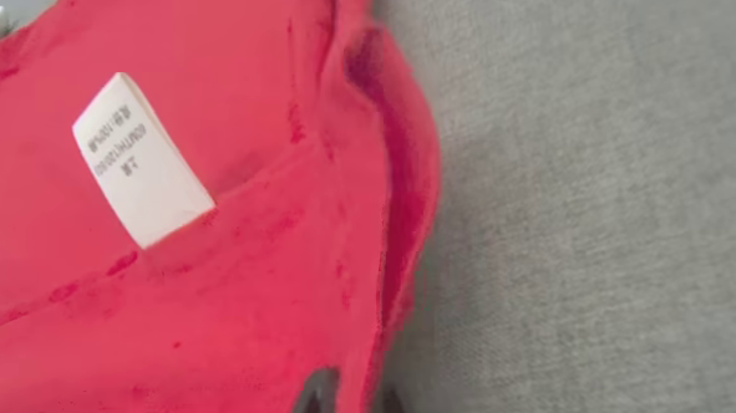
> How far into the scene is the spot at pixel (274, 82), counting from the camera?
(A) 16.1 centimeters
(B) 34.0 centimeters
(A) 16.1 centimeters
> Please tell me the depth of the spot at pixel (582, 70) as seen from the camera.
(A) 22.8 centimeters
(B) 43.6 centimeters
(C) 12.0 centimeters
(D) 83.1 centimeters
(C) 12.0 centimeters
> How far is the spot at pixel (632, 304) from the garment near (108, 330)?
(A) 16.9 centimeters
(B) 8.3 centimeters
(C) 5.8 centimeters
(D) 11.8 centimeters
(D) 11.8 centimeters
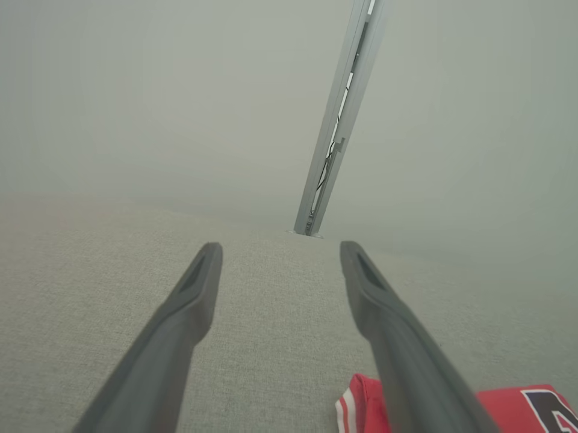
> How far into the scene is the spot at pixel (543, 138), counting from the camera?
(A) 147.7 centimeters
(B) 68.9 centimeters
(B) 68.9 centimeters
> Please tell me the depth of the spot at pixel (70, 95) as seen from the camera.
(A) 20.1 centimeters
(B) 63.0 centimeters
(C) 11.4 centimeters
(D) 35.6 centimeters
(B) 63.0 centimeters
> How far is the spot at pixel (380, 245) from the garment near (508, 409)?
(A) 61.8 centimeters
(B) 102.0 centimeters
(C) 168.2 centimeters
(A) 61.8 centimeters
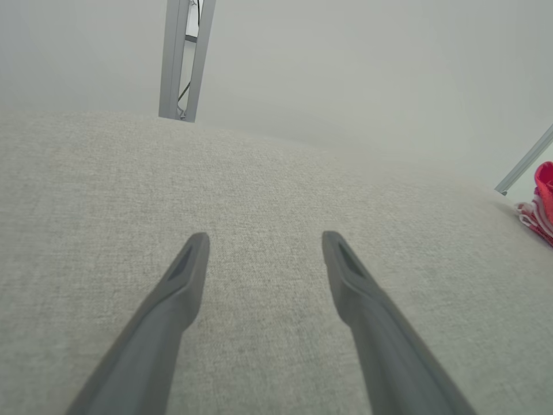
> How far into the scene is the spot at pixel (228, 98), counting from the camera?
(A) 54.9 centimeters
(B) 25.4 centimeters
(A) 54.9 centimeters
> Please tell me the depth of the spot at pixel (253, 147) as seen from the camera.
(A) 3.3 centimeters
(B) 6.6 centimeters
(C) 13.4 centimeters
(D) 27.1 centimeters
(D) 27.1 centimeters
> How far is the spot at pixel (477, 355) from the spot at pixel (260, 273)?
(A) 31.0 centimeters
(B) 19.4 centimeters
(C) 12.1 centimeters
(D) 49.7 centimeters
(C) 12.1 centimeters
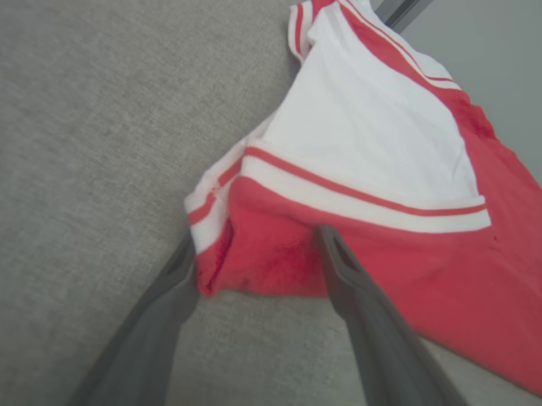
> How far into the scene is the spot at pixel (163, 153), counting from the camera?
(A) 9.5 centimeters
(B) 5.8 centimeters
(A) 9.5 centimeters
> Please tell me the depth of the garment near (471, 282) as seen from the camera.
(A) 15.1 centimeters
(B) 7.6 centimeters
(A) 15.1 centimeters
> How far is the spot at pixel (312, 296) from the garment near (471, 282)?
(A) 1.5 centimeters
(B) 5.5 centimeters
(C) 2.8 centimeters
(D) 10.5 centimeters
(D) 10.5 centimeters
